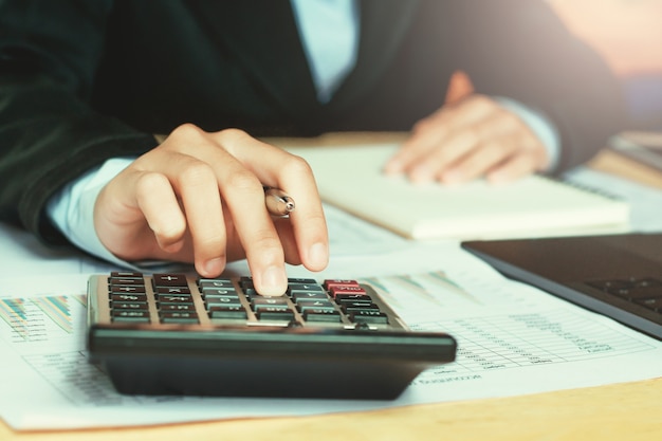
[request] Now find how far the notebook at (456, 204) is from the black calculator at (255, 338).
[reply] That's roughly 36.3 cm.
[request] Can you tell how far the notebook at (456, 204) is from the camera?
[reply] The notebook at (456, 204) sits about 80.9 cm away.
[request] If you measured straight from the spot at pixel (455, 115) to the spot at pixel (421, 220) with a ruler, what would you get?
[reply] The distance is about 23.0 cm.
[request] Relative to the camera, is the spot at pixel (421, 220) nearer than the black calculator at (255, 338)?
[reply] no
[request] How far into the scene is the spot at pixel (455, 115), counting from the camera?
[reply] Approximately 96.6 cm.
[request] From the camera's viewpoint, is the spot at pixel (571, 302) closer in than the spot at pixel (315, 35)?
[reply] yes
